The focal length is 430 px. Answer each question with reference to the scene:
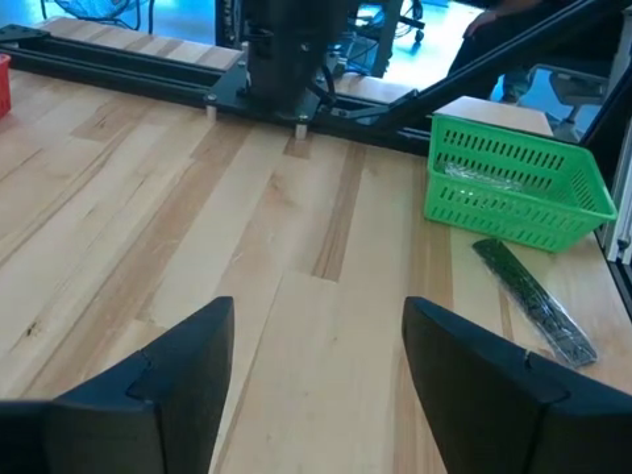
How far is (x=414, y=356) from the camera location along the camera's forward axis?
0.323 ft

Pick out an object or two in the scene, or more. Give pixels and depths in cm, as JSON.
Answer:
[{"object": "bar", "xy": [535, 302], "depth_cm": 35.1}, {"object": "green bin", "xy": [516, 178], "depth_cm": 46.0}]

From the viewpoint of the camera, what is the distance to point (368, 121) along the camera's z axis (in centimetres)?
48.6

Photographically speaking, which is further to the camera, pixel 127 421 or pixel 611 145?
pixel 611 145

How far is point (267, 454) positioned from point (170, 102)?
1.392 feet

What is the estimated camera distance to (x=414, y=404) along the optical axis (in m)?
0.274

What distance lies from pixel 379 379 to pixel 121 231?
0.772 feet

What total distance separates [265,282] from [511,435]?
0.271 metres

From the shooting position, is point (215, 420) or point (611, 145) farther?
point (611, 145)

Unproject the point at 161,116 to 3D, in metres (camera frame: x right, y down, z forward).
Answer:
(-0.180, -0.140, 0.485)

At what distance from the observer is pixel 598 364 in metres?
0.320

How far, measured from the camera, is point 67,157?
406 mm

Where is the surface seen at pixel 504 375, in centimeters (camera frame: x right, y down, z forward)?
(2.9, 2.2, 6.8)

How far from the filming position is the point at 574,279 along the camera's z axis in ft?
1.258

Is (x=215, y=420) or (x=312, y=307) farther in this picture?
(x=312, y=307)

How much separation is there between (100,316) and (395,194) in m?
0.292

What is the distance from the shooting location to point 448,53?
10.338 ft

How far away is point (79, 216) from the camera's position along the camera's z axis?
350 mm
